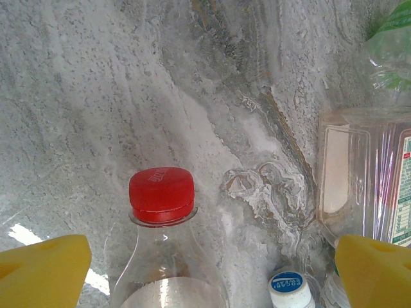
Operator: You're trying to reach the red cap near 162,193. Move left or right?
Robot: left
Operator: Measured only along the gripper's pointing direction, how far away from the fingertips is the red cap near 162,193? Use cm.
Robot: 2.0
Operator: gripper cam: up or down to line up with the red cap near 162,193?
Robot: up
